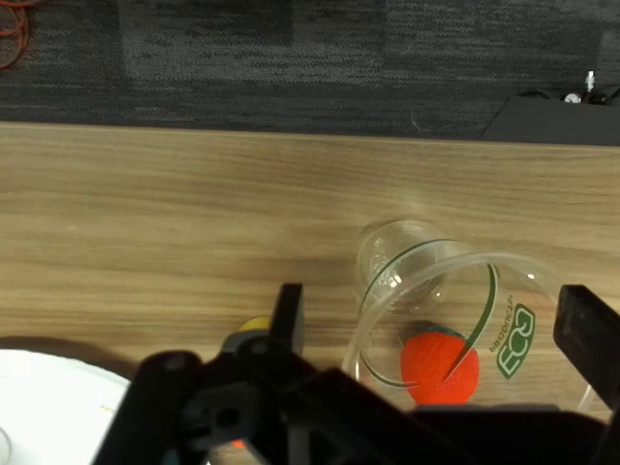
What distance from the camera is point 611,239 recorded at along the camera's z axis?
0.269m

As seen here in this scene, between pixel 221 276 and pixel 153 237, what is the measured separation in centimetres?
4.1

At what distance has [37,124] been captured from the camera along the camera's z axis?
9.29 inches

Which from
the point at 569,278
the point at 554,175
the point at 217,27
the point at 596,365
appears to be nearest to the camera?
the point at 596,365

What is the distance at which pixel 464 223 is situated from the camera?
26.2cm

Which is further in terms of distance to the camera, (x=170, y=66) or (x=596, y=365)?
(x=170, y=66)

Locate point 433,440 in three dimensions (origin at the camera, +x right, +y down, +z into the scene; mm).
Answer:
(20, 33, 75)

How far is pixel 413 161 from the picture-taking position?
0.250 m

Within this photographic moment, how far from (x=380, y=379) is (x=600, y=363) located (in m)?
0.176

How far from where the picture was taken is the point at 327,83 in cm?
130.7

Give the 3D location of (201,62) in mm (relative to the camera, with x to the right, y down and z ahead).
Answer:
(-284, -446, 1272)

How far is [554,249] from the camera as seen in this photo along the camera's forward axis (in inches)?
10.61

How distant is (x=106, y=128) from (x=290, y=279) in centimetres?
12.0

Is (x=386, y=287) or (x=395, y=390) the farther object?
(x=395, y=390)

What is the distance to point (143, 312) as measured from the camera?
268 mm

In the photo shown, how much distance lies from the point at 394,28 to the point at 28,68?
95.3cm

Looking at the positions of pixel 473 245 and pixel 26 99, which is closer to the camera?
pixel 473 245

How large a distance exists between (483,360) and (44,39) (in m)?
1.347

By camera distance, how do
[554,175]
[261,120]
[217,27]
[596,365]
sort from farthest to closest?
[261,120] > [217,27] > [554,175] > [596,365]

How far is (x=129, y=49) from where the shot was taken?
49.36 inches

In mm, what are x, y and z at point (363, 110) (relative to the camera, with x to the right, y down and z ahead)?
(152, -347, 1338)

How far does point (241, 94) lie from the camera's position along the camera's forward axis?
130.5 centimetres

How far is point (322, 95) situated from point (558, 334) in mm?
1236
